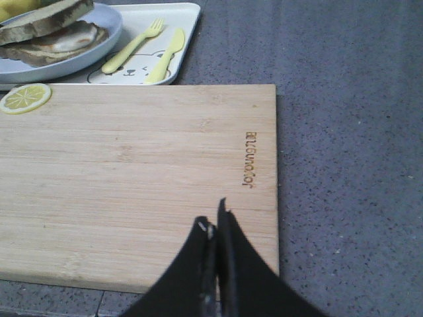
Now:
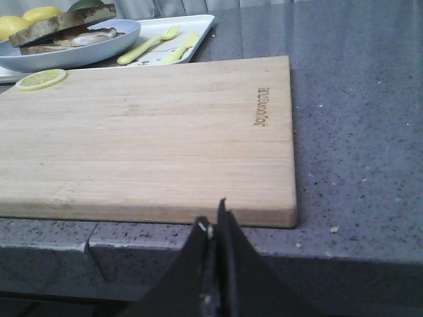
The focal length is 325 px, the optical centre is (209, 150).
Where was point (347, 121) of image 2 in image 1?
[326, 175]
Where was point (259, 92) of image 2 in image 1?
[247, 137]
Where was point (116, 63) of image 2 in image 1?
[101, 71]
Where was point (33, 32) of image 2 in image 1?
[9, 35]
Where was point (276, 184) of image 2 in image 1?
hidden
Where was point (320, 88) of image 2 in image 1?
[304, 125]
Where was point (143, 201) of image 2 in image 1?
[145, 281]
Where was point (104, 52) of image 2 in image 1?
[87, 61]
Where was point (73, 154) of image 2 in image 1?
[73, 215]
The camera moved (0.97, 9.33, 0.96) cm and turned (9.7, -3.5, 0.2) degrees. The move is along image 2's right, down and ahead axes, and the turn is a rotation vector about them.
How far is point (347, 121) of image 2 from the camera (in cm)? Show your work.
Same point in image 1: (326, 175)
Lens distortion: small
Corrected for the turn = (326, 175) rotated by (-9.7, 3.5, -0.2) degrees = (353, 233)
Parallax in y = 233 - 121 = 112 px
Pixels from centre = 233 - 150 = 83 px
Depth = (focal length * move down - pixels from centre * move ahead) / parallax = (325 * 9.33 - 83 * 0.96) / 112 = (3032.25 - 79.68) / 112 = 2952.57 / 112 = 26.4 cm
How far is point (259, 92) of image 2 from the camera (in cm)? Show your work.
Same point in image 1: (247, 137)
Lens distortion: small
Corrected for the turn = (247, 137) rotated by (-9.7, 3.5, -0.2) degrees = (268, 192)
Parallax in y = 192 - 92 = 100 px
Pixels from centre = 192 - 150 = 42 px
Depth = (focal length * move down - pixels from centre * move ahead) / parallax = (325 * 9.33 - 42 * 0.96) / 100 = (3032.25 - 40.32) / 100 = 2991.93 / 100 = 29.9 cm
